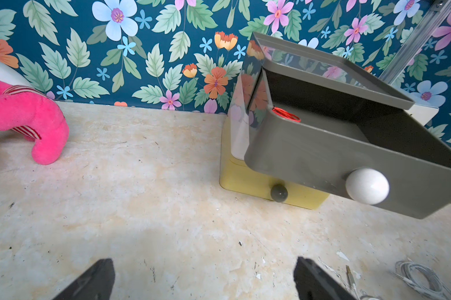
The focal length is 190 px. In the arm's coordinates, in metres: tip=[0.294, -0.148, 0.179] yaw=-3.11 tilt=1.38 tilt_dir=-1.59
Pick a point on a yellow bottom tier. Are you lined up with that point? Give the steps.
Yellow bottom tier: at (241, 179)
Spot straight below the gripper: below the image
Error right in the image ≈ 0.091 m
Error up in the image ≈ 0.205 m
Image right, in the arm's axes = (cos(yaw), sin(yaw)) = (cos(-3.11), sin(-3.11)) = (-1.000, -0.032)
Image up, in the arm's axes = (-sin(yaw), cos(yaw)) = (0.032, -1.000)
Move = error right * image right + error up * image up = 0.091 * (-1.000, -0.032) + 0.205 * (0.032, -1.000) = (-0.084, -0.208) m
Target = tip + move = (0.294, -0.148) + (-0.084, -0.208) = (0.210, -0.356) m
Distance to move = sqrt((-0.084)^2 + (-0.208)^2) = 0.224 m
Lined up (within 0.02 m)? 0.224 >= 0.02, so no
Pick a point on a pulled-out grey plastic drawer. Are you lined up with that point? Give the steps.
Pulled-out grey plastic drawer: at (351, 124)
Spot straight below the gripper: below the image
Error right in the image ≈ 0.242 m
Error up in the image ≈ 0.235 m
Image right, in the arm's axes = (cos(yaw), sin(yaw)) = (cos(-3.11), sin(-3.11)) = (-1.000, -0.032)
Image up, in the arm's axes = (-sin(yaw), cos(yaw)) = (0.032, -1.000)
Move = error right * image right + error up * image up = 0.242 * (-1.000, -0.032) + 0.235 * (0.032, -1.000) = (-0.234, -0.243) m
Target = tip + move = (0.294, -0.148) + (-0.234, -0.243) = (0.060, -0.391) m
Distance to move = sqrt((-0.234)^2 + (-0.243)^2) = 0.337 m
Lined up (within 0.02 m)? 0.337 >= 0.02, so no
